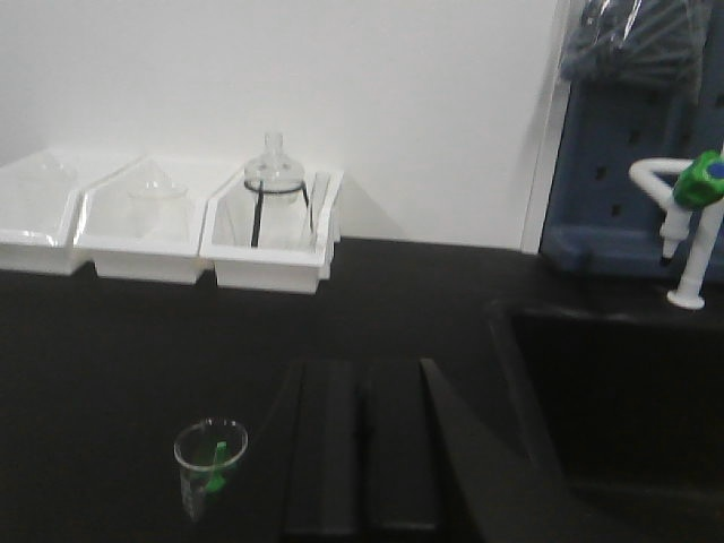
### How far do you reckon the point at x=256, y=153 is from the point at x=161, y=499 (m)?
roughly 0.560m

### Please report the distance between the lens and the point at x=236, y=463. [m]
roughly 0.391m

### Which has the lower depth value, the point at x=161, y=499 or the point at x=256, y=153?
the point at x=161, y=499

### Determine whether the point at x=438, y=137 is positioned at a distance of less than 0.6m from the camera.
no

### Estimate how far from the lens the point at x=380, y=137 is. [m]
roughly 0.840m

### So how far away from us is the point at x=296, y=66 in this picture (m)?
roughly 0.807m

